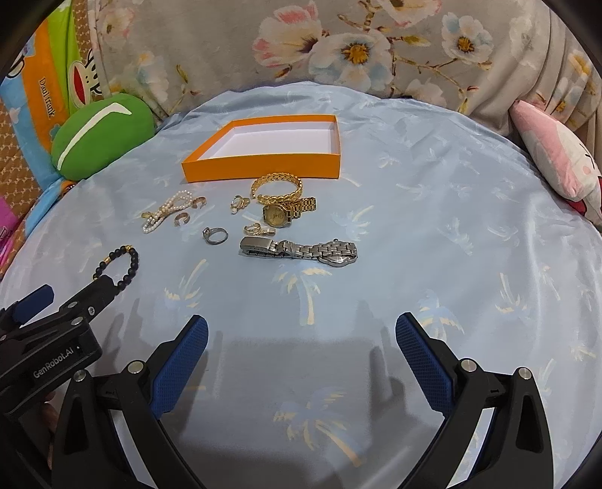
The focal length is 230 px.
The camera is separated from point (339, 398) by 10.8 cm.
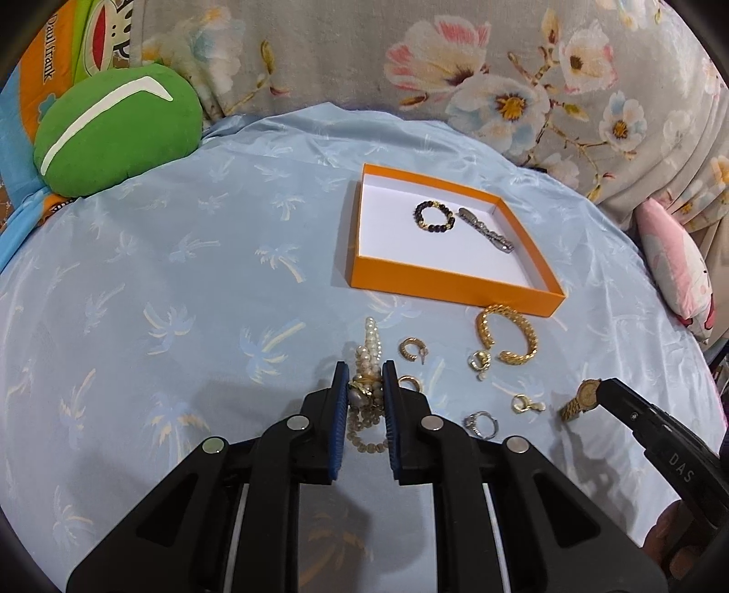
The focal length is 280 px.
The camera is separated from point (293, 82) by 39.7 cm.
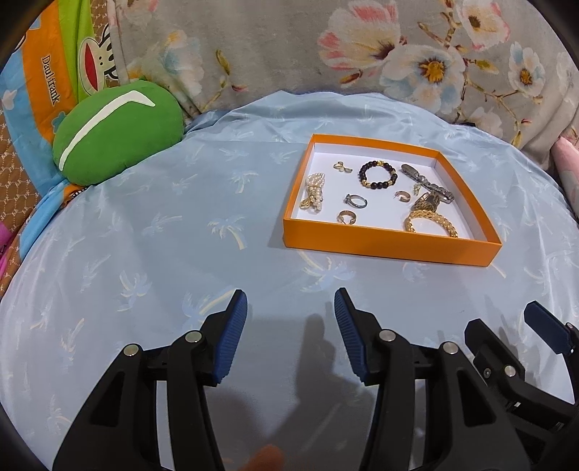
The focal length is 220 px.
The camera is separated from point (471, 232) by 18.8 cm.
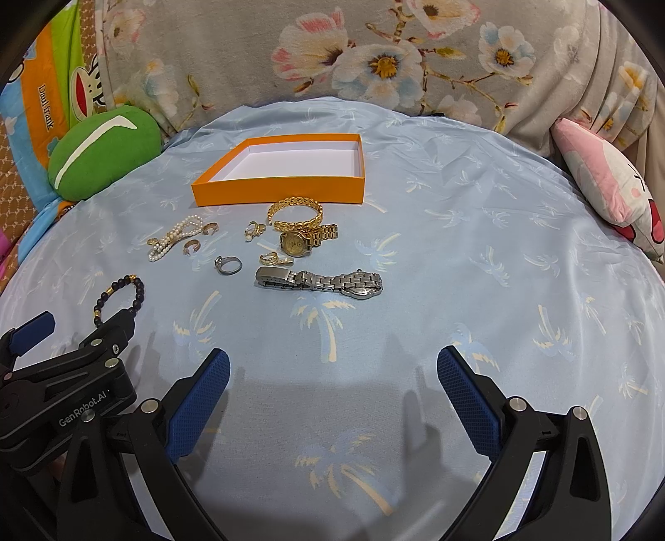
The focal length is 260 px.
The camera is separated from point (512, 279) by 19.0 cm.
